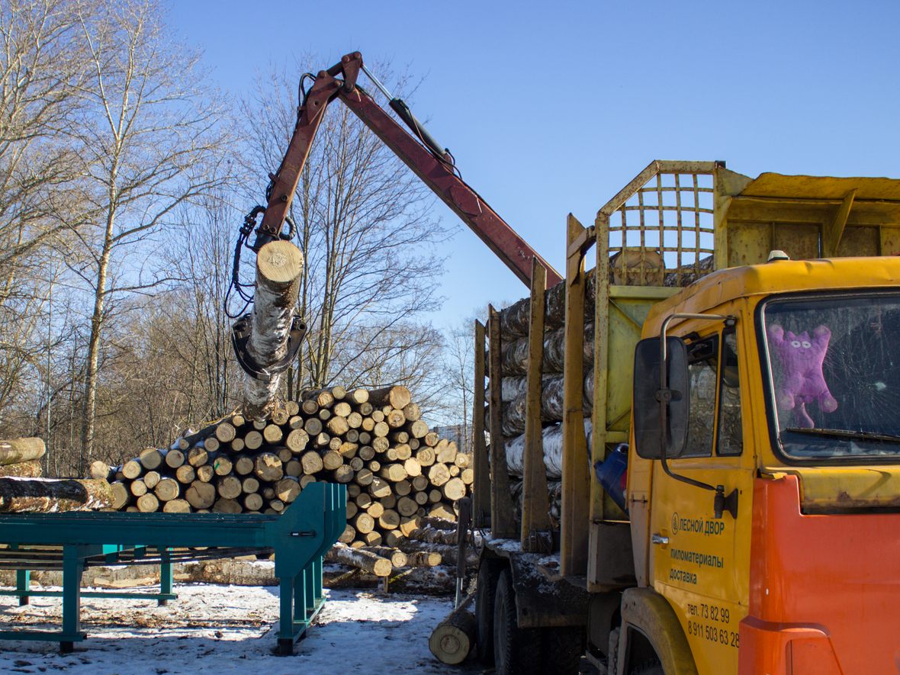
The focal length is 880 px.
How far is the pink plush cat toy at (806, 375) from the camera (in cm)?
292.0
